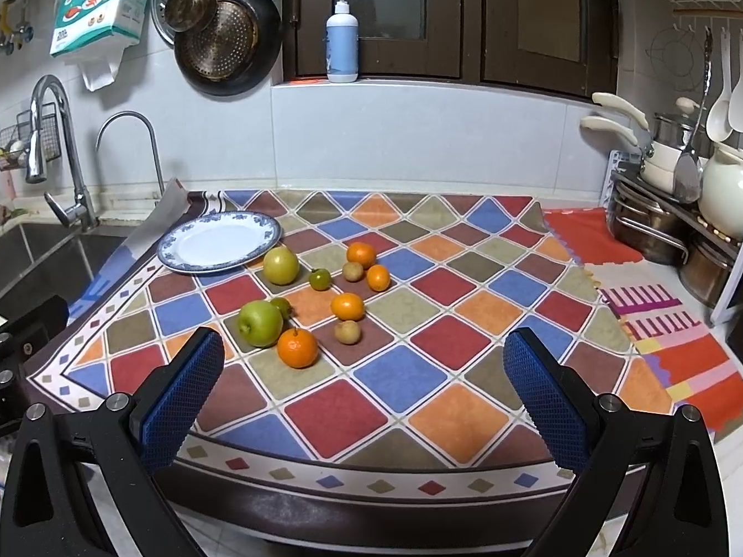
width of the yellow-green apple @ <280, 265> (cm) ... 5.2
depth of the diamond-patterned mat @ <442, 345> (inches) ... 13.6
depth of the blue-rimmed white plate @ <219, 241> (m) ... 0.550
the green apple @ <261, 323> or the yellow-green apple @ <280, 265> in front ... green apple
